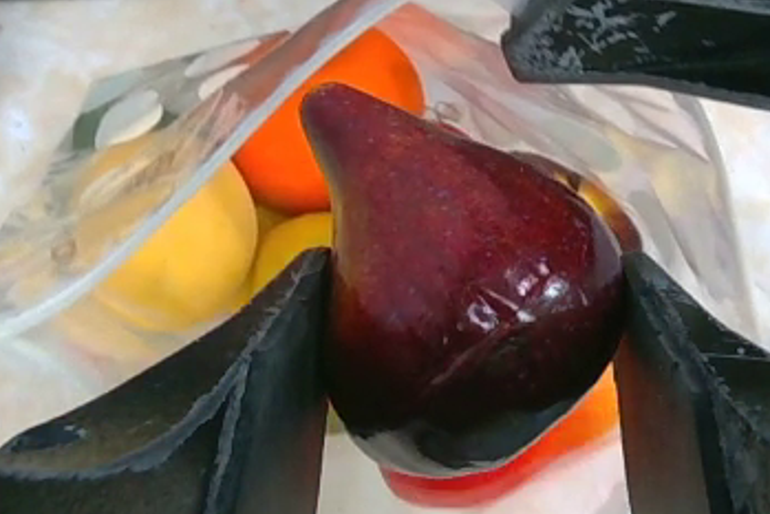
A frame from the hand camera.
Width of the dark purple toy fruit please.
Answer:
about 4.2 cm
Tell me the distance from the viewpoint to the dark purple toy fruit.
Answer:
about 11.6 cm
